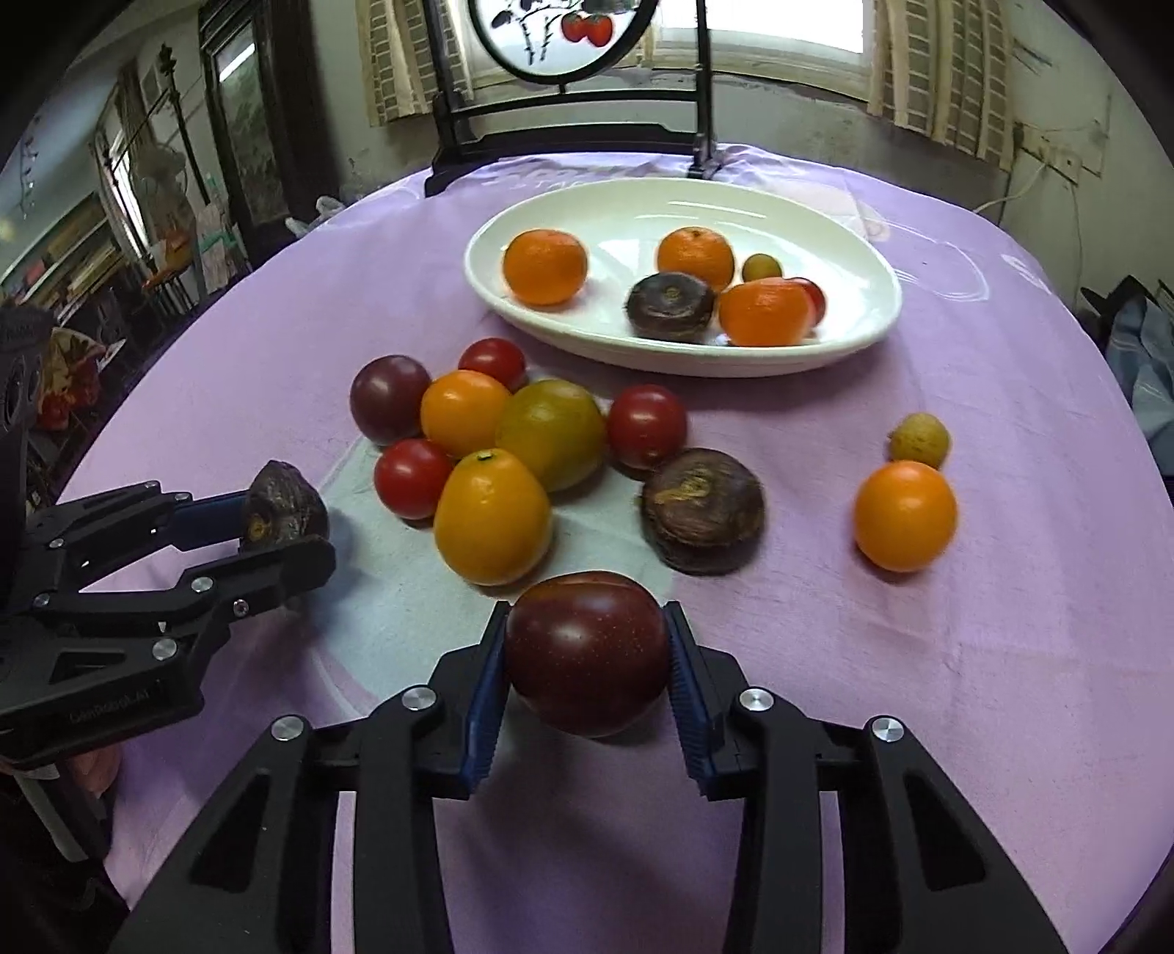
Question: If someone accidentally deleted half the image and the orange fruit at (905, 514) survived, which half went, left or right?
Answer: left

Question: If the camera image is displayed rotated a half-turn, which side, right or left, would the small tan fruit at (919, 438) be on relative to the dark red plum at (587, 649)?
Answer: left

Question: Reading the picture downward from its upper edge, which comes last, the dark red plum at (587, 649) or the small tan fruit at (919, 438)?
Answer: the dark red plum

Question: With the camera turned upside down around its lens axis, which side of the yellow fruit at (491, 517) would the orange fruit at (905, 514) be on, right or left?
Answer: left

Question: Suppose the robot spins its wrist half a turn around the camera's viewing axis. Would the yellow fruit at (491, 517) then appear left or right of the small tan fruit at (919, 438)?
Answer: right

